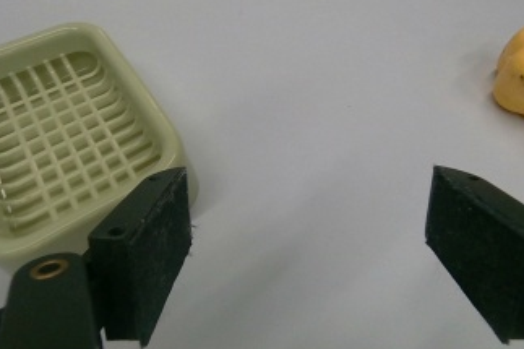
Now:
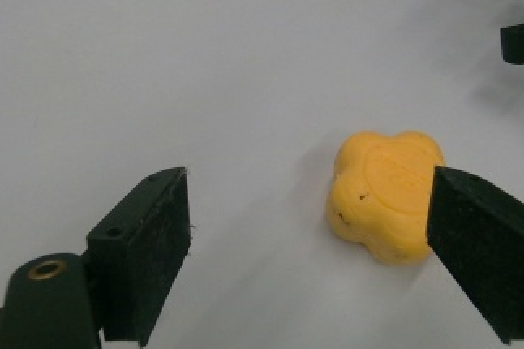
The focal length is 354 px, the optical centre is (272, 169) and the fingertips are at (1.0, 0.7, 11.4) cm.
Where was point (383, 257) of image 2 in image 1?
out of view
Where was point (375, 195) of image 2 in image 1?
out of view
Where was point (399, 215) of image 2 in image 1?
out of view
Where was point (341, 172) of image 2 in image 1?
[515, 53]
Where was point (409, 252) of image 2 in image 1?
out of view
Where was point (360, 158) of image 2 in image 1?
out of view
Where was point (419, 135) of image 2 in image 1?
out of view
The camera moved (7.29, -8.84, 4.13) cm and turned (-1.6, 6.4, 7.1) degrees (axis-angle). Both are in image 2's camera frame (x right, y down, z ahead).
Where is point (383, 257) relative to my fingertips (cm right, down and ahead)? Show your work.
Same point in image 1: out of view, so can't triangulate
Estimated depth ~ 15.9 cm
Right of the camera = (x - centre x) * depth / focal length = (383 - 272) * 15.9 / 354 = 5.0 cm
Down from the camera = (y - centre y) * depth / focal length = (257 - 169) * 15.9 / 354 = 4.0 cm
From the fingertips = (right, down, depth) - fingertips = (5.0, 4.0, 15.9) - (1.0, 0.7, 11.4) = (4.0, 3.3, 4.5) cm
Between the fingers? no
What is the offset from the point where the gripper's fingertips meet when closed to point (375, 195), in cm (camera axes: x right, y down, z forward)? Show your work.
Same point in image 1: out of view, so can't triangulate
Estimated depth ~ 15.1 cm
Right of the camera = (x - centre x) * depth / focal length = (375 - 272) * 15.1 / 354 = 4.4 cm
Down from the camera = (y - centre y) * depth / focal length = (195 - 169) * 15.1 / 354 = 1.1 cm
From the fingertips = (right, down, depth) - fingertips = (4.4, 1.1, 15.1) - (1.0, 0.7, 11.4) = (3.4, 0.4, 3.7) cm
Between the fingers? no
